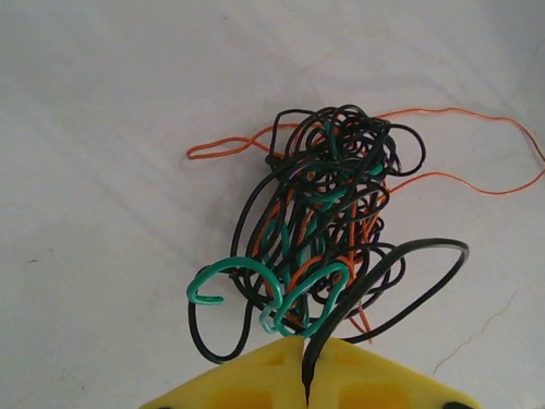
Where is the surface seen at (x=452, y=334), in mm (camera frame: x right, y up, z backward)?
(113, -81, -261)

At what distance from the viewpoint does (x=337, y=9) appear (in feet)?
0.808

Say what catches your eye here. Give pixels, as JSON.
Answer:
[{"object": "black cable", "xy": [387, 263]}]

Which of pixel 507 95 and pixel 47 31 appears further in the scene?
pixel 507 95

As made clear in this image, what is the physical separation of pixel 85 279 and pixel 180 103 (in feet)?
0.286

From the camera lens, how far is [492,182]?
29.1cm

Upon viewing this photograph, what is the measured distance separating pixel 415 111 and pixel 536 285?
0.162 metres

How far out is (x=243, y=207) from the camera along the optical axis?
0.206 metres

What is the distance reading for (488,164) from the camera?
0.955 ft

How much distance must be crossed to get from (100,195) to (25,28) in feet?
0.239

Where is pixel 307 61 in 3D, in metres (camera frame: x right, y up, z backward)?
(0.020, 0.079, -0.234)

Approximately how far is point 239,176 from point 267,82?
5.3 centimetres

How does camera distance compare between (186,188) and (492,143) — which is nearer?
(186,188)

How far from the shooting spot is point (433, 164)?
0.268 metres

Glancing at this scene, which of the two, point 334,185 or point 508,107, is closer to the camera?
point 334,185

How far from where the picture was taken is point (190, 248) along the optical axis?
0.197m

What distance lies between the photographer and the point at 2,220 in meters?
0.169

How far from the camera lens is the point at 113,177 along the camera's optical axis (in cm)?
18.7
